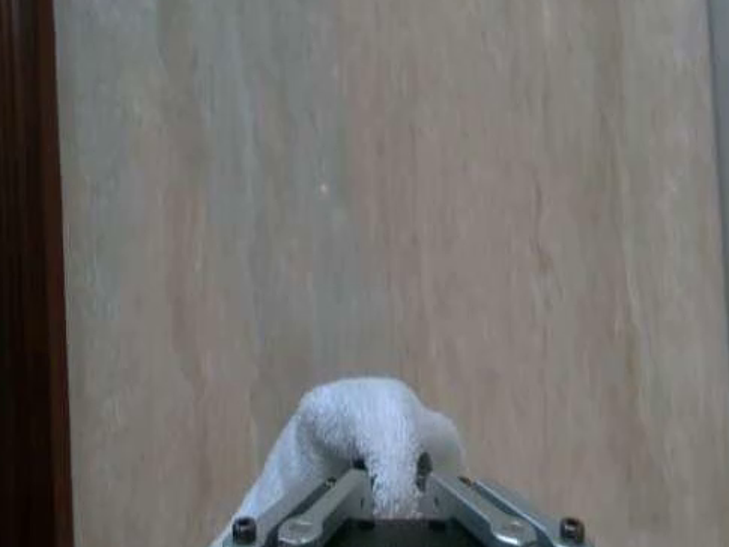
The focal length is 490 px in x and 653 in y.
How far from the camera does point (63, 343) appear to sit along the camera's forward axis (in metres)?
0.391

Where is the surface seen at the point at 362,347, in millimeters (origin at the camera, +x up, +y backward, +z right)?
(-46, -399, -1)

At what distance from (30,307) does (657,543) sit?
1.747 feet

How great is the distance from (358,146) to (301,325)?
122 mm

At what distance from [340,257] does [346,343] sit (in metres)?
0.054

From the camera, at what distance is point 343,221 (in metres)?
0.407

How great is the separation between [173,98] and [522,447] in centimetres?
36.4

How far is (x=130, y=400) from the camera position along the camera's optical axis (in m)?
0.390

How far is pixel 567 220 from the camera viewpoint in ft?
1.354

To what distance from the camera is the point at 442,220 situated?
410 millimetres

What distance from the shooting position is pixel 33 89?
15.38 inches

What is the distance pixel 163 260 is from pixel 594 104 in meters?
0.378

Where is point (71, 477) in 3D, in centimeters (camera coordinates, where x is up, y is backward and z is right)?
(-12.4, -38.5, -23.8)

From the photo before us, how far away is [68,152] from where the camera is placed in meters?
0.403

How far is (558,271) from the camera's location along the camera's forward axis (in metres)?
0.410

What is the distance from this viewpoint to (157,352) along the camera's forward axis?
393mm

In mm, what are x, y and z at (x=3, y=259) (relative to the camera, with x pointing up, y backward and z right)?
(8, -377, -282)

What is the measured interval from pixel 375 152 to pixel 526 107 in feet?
0.437
